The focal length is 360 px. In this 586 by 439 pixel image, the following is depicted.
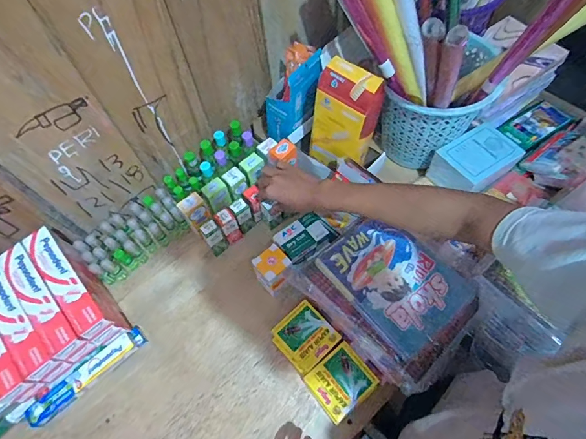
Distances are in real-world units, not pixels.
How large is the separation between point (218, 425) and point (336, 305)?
0.956 ft

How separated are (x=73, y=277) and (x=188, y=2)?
0.505 metres

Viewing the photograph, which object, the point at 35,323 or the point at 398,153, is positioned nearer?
the point at 35,323

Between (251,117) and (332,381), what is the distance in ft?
2.046

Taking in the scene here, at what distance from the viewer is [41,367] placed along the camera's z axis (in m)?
0.550

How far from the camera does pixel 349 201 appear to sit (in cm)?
55.8

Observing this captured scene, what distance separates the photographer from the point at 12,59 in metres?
0.501

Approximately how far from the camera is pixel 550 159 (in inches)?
30.21

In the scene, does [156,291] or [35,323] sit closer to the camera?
[35,323]

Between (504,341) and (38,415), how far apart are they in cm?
74.4

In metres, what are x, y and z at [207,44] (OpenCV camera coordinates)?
(-0.165, -0.338, 0.700)

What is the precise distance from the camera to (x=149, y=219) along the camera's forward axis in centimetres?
75.4

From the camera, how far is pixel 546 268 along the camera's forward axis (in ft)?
1.135

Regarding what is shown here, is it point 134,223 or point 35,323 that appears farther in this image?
point 134,223

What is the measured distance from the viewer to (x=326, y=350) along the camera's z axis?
2.042ft

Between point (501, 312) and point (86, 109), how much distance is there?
74.7 centimetres

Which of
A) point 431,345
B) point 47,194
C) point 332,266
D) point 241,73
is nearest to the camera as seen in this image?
point 431,345

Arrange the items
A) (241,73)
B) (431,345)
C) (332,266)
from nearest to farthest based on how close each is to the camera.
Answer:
(431,345) < (332,266) < (241,73)

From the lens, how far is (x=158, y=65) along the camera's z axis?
0.663m

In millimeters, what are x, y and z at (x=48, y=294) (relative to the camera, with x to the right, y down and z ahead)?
(-398, 122, 593)

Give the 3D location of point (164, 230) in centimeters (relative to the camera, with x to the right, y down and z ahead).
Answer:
(-27.5, 2.3, 78.0)

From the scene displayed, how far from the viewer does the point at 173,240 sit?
78.7cm

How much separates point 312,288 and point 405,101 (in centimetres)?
37.4
